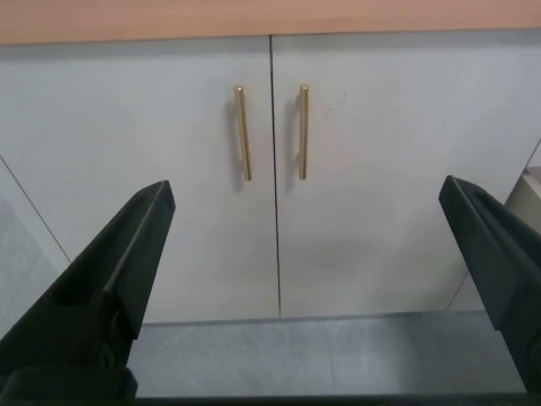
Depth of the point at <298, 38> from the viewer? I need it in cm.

~43.3 centimetres

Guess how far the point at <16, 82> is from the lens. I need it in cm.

~45.9 centimetres

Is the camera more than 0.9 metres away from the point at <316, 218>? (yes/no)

no

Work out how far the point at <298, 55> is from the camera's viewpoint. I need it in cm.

~44.8 centimetres

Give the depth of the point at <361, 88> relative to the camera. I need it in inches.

~19.0 inches

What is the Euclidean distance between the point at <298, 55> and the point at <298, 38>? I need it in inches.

~0.8 inches

